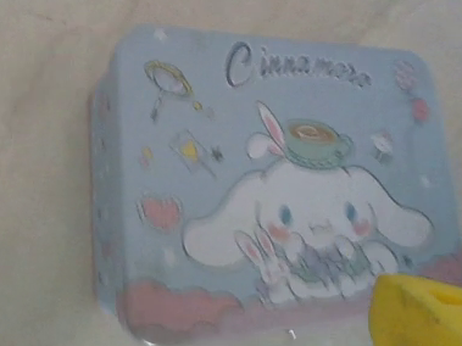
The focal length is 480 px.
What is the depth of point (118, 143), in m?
0.19
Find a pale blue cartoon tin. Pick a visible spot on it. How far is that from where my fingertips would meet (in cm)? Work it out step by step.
Where the fingertips would meet: at (170, 302), depth ≈ 9.3 cm
Pale blue cartoon tin: at (272, 171), depth ≈ 20.9 cm
Forward = object depth - fingertip depth = 20.9 - 9.3 = 11.6 cm
Right of the fingertips ≈ 4.6 cm
Down from the fingertips ≈ -1.3 cm
Distance = √(forward² + right² + down²) = √(11.6² + 4.6² + (-1.3)²) = 12.5 cm
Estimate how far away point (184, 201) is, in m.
0.19
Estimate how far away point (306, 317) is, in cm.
19.8
